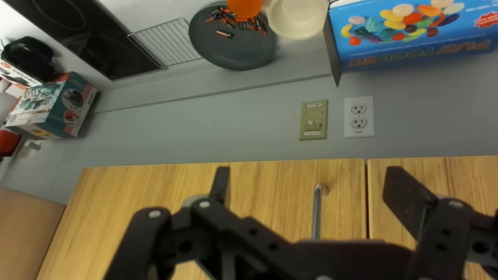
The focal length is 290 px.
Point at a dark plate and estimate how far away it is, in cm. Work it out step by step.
Pixel: (241, 53)
Edges: (190, 23), (274, 51)
Apparent size = √((274 - 190)² + (51 - 23)²) = 89 px
Real size ≈ 25.4 cm
Distance from the camera = focal length × real size / apparent size = 290 × 25.4 / 89 = 82.8 cm
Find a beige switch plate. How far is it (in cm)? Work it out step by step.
Pixel: (313, 109)
Edges: (300, 119), (326, 120)
Apparent size = √((326 - 300)² + (120 - 119)²) = 26 px
Real size ≈ 6.7 cm
Distance from the camera = focal length × real size / apparent size = 290 × 6.7 / 26 = 74.7 cm
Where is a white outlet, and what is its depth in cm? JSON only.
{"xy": [358, 105], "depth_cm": 70.3}
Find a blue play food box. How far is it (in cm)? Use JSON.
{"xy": [388, 33], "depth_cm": 54.3}
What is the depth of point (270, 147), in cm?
77.0
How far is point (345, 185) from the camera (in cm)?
28.6
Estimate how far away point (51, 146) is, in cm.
129.8
